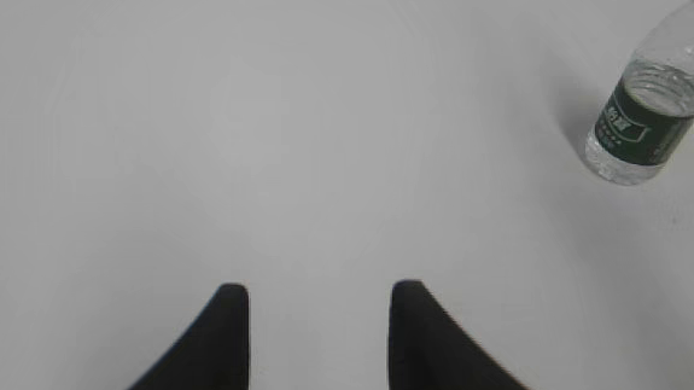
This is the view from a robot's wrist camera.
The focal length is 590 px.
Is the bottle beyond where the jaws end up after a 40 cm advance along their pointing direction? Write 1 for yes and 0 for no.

0

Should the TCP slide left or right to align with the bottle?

right

